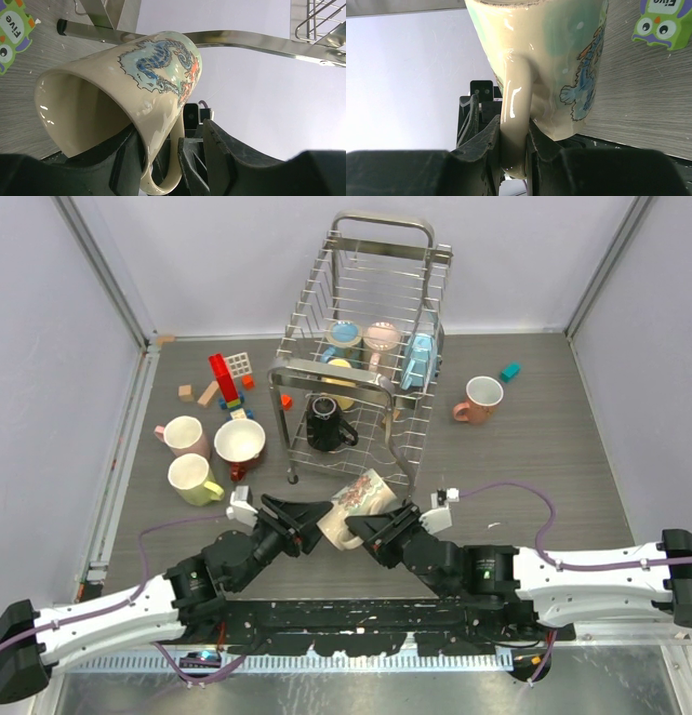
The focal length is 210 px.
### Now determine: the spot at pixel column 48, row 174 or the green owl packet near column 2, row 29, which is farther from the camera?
the green owl packet near column 2, row 29

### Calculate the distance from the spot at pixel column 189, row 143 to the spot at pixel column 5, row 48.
roughly 19.5 cm

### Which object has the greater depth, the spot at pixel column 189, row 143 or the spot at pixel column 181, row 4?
the spot at pixel column 181, row 4

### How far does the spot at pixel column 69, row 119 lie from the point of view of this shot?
roughly 15.5 cm

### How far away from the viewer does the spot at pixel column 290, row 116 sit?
roughly 80.6 cm

